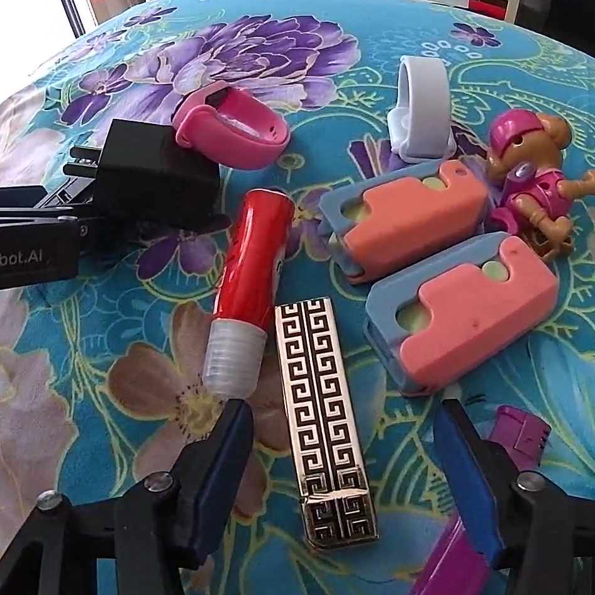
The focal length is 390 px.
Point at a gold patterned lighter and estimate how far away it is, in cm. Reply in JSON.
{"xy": [336, 504], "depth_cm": 9.7}
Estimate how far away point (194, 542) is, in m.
0.058
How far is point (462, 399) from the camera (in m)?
0.125
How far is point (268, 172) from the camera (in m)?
0.177
